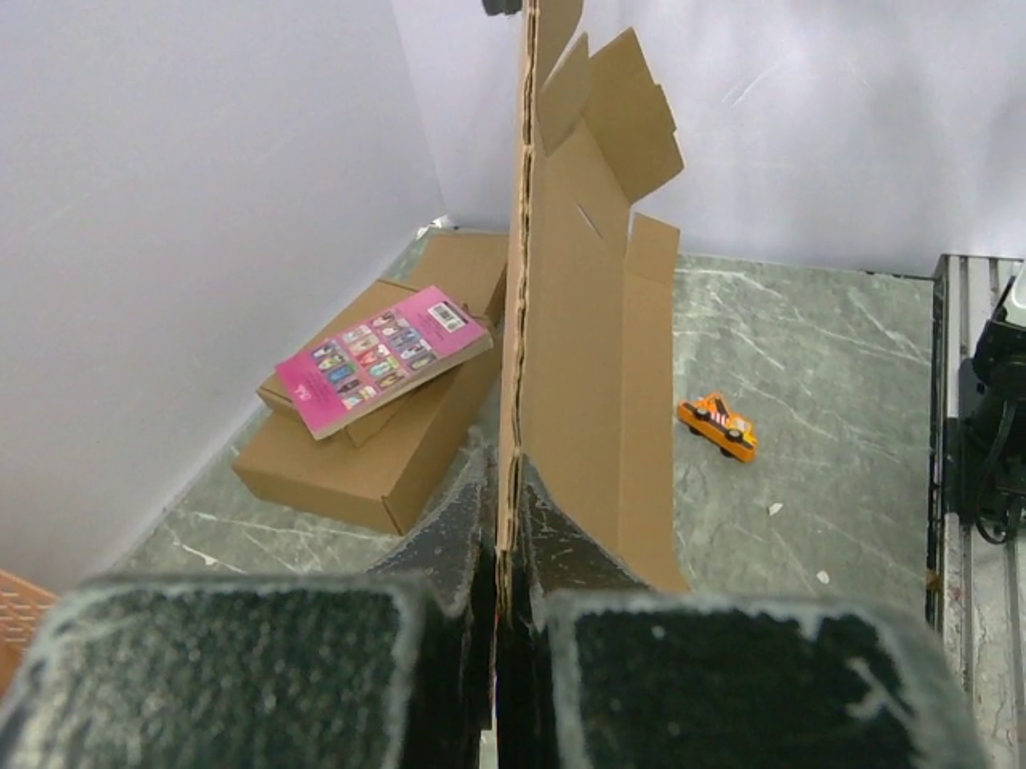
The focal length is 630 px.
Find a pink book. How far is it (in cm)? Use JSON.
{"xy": [425, 335], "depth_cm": 65.3}
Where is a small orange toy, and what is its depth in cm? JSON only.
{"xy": [707, 415], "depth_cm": 61.9}
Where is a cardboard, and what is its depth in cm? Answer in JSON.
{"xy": [460, 263], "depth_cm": 85.9}
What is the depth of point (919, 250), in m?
0.768
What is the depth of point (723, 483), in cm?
58.7
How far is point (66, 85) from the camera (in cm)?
52.3
